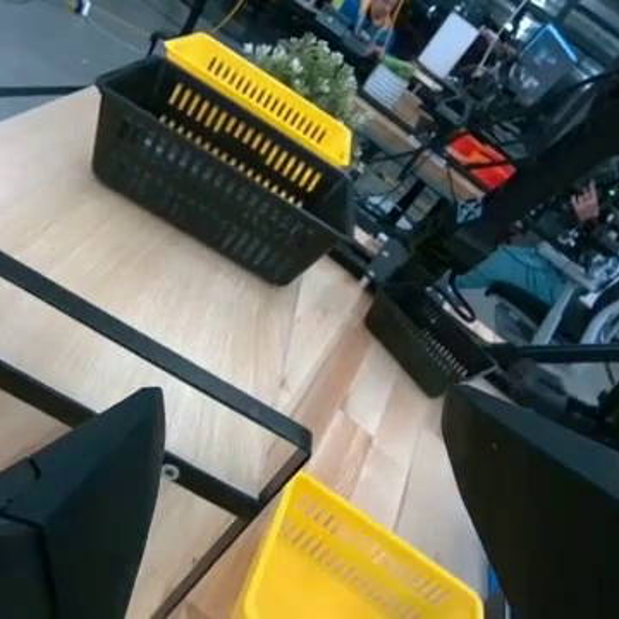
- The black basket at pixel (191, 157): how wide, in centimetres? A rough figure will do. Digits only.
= 15
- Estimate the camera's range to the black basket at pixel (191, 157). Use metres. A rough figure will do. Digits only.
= 0.30
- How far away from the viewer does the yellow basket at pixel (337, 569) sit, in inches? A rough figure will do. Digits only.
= 15
